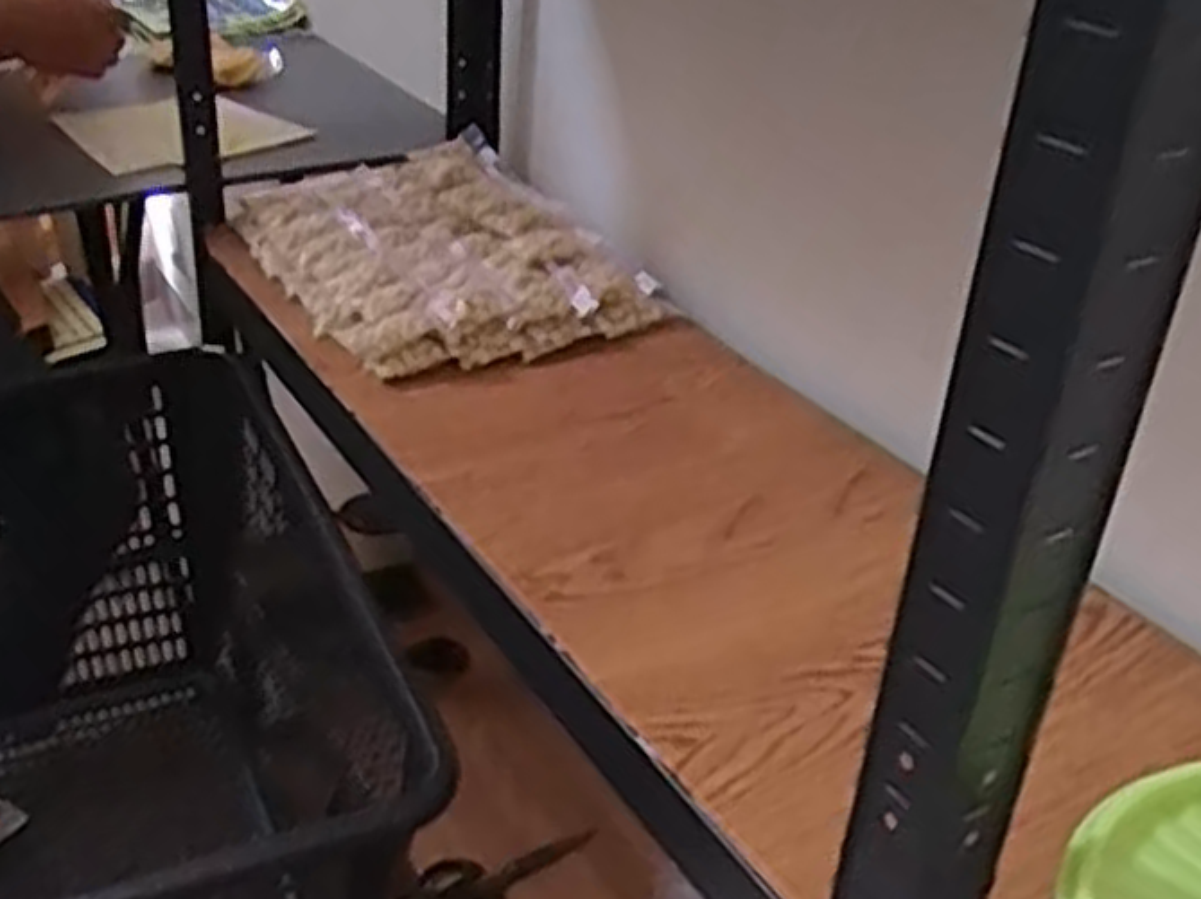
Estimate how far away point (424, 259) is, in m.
1.071
